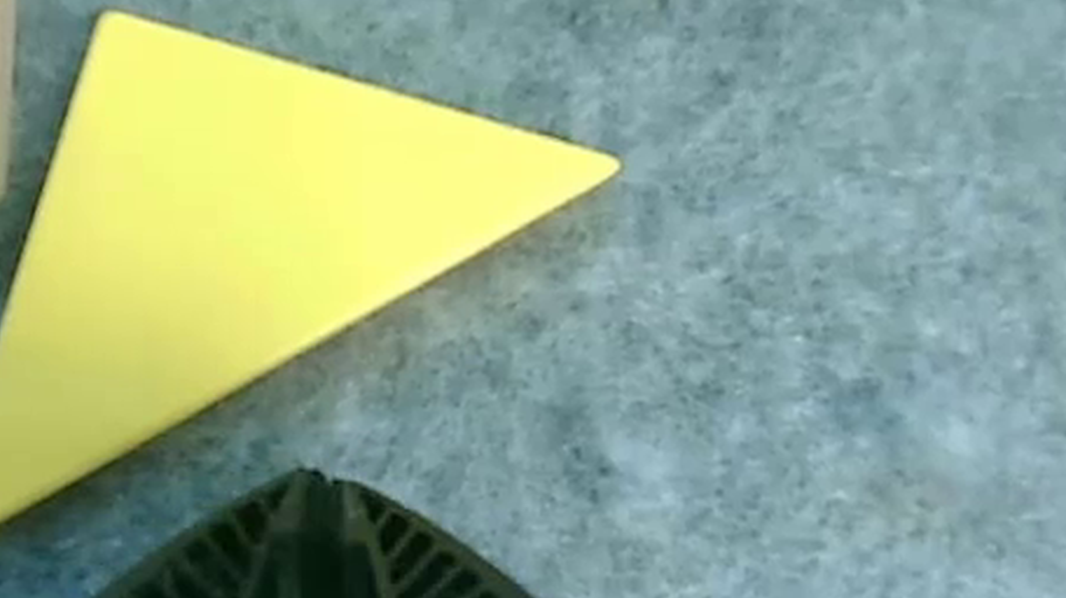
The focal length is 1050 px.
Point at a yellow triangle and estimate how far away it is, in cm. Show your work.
Location: (239, 199)
Opposite edges: (96, 38), (281, 362)
Span in pixels = sqrt((281 - 96)**2 + (362 - 38)**2) = 373 px
Physical span ~ 4.6 cm
Depth = focal length * physical span / span in pixels = 1050 * 4.6 / 373 = 12.9 cm
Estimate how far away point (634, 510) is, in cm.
13.8
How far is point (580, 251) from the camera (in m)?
0.14
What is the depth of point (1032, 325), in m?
0.15
